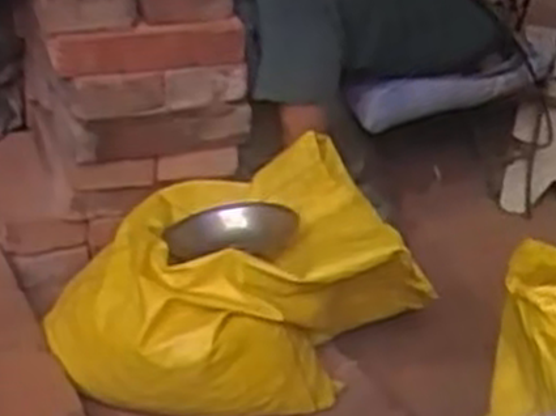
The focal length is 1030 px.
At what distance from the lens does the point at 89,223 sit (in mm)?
1484

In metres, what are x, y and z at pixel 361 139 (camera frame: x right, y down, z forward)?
(0.134, -0.110, 1.649)

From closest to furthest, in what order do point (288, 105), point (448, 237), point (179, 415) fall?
point (179, 415), point (288, 105), point (448, 237)

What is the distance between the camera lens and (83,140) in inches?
52.74

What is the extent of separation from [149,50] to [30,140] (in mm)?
365

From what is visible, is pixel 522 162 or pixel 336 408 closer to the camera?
pixel 336 408

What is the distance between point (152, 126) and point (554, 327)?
0.737 metres

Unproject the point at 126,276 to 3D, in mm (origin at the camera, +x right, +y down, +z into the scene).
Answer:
(-180, 81, 1227)

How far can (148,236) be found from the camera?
1.278 metres

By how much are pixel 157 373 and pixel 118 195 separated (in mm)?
357

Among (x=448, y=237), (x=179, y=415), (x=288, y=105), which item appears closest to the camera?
(x=179, y=415)

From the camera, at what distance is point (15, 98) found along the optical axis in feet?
5.280

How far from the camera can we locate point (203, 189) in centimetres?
141.6

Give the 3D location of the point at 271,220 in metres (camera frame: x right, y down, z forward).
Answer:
(-0.009, 0.016, 1.359)

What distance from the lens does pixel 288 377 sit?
1.239 metres

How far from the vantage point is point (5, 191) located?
5.129 ft

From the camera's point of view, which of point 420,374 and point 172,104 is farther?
point 420,374

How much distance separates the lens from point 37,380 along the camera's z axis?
49.46 inches

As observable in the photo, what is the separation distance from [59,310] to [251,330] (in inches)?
10.49

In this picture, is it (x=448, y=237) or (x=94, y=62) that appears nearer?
(x=94, y=62)

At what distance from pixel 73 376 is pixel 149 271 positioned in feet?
0.537

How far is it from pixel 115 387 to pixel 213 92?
1.371ft

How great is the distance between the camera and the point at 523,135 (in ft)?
5.999
